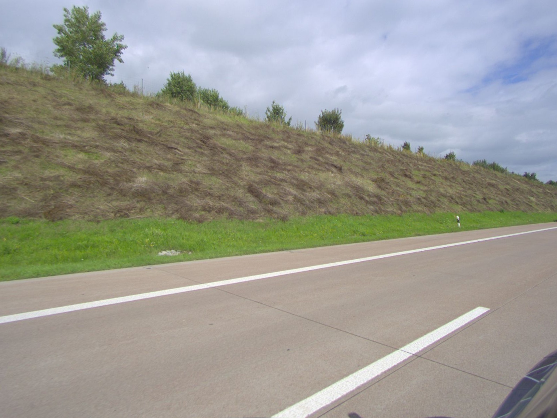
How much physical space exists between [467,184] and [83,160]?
162 ft

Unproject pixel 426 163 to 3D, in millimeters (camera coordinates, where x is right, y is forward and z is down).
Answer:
(22201, 53286, -6601)

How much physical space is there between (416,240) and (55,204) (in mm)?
14686

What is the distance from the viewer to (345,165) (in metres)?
33.0

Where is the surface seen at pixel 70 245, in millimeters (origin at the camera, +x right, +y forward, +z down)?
(-6491, 10397, 1083)

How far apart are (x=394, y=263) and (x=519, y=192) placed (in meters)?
73.6

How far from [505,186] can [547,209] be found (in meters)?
7.47

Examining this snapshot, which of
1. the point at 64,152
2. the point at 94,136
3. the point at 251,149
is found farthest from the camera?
the point at 251,149

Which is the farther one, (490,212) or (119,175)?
(490,212)

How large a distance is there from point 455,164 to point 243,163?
54495 mm

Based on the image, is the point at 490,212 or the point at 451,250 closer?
the point at 451,250

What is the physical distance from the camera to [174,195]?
1603cm

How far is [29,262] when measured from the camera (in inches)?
350

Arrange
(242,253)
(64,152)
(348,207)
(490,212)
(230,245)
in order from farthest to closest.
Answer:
1. (490,212)
2. (348,207)
3. (64,152)
4. (230,245)
5. (242,253)

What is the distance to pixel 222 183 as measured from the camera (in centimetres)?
1923

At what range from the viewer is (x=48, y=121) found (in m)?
16.6

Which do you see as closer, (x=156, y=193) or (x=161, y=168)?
(x=156, y=193)

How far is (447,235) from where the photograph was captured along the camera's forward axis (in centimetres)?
1871

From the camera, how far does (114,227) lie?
12.2m

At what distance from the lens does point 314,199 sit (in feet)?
74.9

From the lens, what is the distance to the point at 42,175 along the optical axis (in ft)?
42.6

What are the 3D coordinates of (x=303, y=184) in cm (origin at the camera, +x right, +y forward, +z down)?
(169, 2400, -165)

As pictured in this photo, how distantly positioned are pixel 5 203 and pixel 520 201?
225 feet
